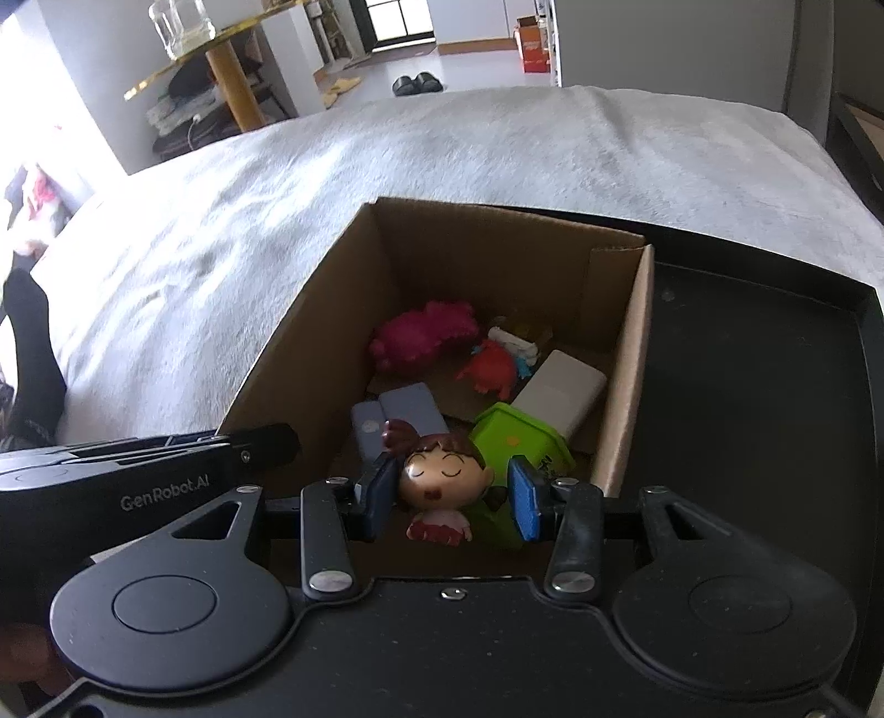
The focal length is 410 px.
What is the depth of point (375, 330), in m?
0.249
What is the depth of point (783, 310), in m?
0.239
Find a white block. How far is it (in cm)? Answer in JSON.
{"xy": [561, 389], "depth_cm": 21.5}
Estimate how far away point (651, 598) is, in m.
0.049
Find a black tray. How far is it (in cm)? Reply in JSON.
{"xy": [762, 386], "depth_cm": 21.6}
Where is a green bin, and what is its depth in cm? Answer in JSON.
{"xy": [519, 442], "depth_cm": 18.1}
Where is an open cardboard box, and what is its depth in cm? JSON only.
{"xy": [331, 309], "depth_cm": 21.1}
